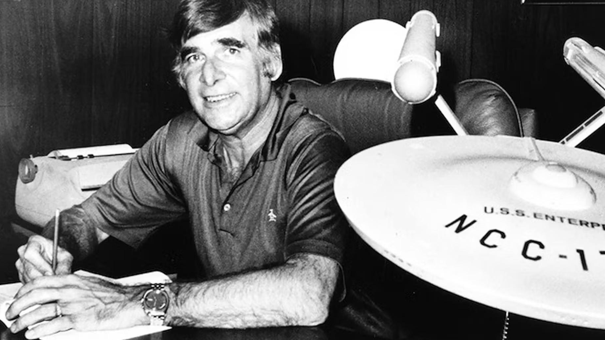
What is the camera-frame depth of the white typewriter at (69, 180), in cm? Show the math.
Edges: (17, 215), (128, 144)
Physical size parallel to the image plane ≈ 31.3 cm
Size in pixels = √((128 - 17)² + (215 - 144)²) = 132 px
Focal length ≈ 860 px
Depth = focal length × physical size / size in pixels = 860 × 31.3 / 132 = 203.9 cm
